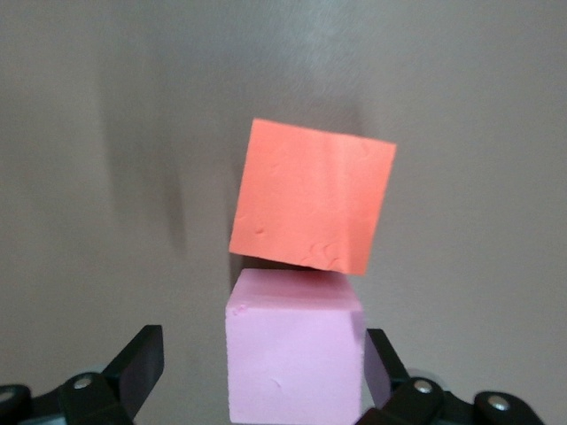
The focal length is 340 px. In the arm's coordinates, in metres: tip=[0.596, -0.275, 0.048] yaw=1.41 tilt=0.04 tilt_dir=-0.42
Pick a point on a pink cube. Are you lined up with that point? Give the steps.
Pink cube: pixel (293, 353)
Going straight down, the gripper lands at: (264, 346)
Gap right in the image: about 0.014 m
Gap up in the image: about 0.001 m
Image right, in the arm's axes = (cos(yaw), sin(yaw)) = (cos(1.41), sin(1.41)) = (0.160, 0.987)
Image up, in the arm's axes = (-sin(yaw), cos(yaw)) = (-0.987, 0.160)
Move = gap right * image right + gap up * image up = 0.014 * (0.160, 0.987) + 0.001 * (-0.987, 0.160) = (0.001, 0.014) m
Target = tip + move = (0.596, -0.275) + (0.001, 0.014) = (0.597, -0.261) m
Length of the move = sqrt(0.001^2 + 0.014^2) = 0.014 m
Lined up (within 0.02 m)? 0.014 < 0.02, so yes
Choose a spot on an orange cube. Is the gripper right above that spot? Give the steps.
Orange cube: pixel (312, 199)
Going straight down, the gripper lands at: (264, 346)
Gap right in the image: about 0.023 m
Gap up in the image: about 0.071 m
Image right, in the arm's axes = (cos(yaw), sin(yaw)) = (cos(1.41), sin(1.41)) = (0.160, 0.987)
Image up, in the arm's axes = (-sin(yaw), cos(yaw)) = (-0.987, 0.160)
Move = gap right * image right + gap up * image up = 0.023 * (0.160, 0.987) + 0.071 * (-0.987, 0.160) = (-0.066, 0.034) m
Target = tip + move = (0.596, -0.275) + (-0.066, 0.034) = (0.530, -0.241) m
Length of the move = sqrt((-0.066)^2 + 0.034^2) = 0.074 m
Lined up (within 0.02 m)? 0.074 >= 0.02, so no
